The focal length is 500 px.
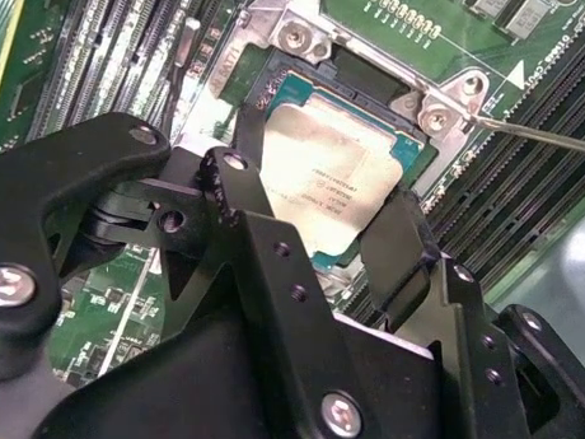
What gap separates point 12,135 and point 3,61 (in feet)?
0.11

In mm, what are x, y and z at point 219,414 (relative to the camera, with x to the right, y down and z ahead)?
(-9, 25, 65)

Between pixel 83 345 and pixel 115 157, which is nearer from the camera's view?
pixel 115 157

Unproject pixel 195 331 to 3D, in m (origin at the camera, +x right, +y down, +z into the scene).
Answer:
(-0.014, 0.017, 0.075)

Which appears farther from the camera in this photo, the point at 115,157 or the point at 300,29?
the point at 300,29

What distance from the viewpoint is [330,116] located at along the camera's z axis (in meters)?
0.14

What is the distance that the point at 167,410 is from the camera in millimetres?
62

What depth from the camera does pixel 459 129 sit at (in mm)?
149

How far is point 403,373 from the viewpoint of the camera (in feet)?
0.28

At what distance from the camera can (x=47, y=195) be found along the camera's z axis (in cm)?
7.8

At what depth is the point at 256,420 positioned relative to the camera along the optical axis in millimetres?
66

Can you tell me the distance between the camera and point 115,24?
0.13 m

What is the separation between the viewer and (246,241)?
8.7cm

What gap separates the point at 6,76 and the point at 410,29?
101 mm

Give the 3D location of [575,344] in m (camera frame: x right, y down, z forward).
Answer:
(0.087, 0.038, 0.157)

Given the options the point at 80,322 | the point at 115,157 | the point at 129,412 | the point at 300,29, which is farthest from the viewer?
the point at 80,322

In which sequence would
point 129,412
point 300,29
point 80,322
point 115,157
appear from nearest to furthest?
1. point 129,412
2. point 115,157
3. point 300,29
4. point 80,322

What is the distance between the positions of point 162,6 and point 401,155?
7.9 centimetres

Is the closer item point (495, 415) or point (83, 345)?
point (495, 415)

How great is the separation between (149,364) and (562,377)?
0.08 m

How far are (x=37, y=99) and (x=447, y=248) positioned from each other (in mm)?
137

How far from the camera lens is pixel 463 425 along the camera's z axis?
0.07 meters

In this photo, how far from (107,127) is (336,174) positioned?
0.07 m
